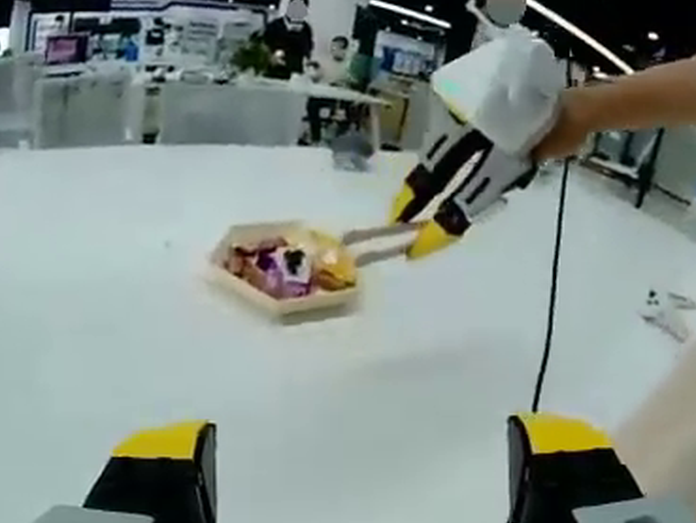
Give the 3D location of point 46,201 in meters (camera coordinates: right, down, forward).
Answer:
(-0.563, -0.101, 0.584)

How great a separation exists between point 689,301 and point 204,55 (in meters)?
5.723

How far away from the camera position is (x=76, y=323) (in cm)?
36.2

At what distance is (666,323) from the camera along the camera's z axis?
1.866 ft

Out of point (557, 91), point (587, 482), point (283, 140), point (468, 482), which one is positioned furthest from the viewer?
point (283, 140)

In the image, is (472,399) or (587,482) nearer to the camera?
(587,482)

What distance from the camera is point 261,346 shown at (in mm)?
407

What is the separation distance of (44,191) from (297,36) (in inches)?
125.70

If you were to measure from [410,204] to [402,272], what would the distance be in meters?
0.278

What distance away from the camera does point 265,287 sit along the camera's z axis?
0.451 m

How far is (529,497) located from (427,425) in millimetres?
298

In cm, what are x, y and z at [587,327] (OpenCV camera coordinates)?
(37.3, 10.9, 54.0)

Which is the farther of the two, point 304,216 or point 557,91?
point 304,216

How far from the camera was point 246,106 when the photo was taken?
3.915 ft

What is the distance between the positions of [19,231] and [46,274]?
0.513ft

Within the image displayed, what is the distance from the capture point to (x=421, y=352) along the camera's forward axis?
444 mm

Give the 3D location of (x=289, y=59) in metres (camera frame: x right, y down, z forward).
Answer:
(-0.527, -1.782, 3.207)

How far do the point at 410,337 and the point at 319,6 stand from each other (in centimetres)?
526.8

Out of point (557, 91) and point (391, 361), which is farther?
point (391, 361)

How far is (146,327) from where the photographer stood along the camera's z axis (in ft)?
1.276

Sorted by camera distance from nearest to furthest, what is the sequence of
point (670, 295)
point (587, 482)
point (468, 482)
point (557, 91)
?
1. point (587, 482)
2. point (557, 91)
3. point (468, 482)
4. point (670, 295)

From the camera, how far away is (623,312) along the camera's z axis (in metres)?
0.601

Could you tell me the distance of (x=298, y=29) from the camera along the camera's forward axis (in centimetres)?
317.6
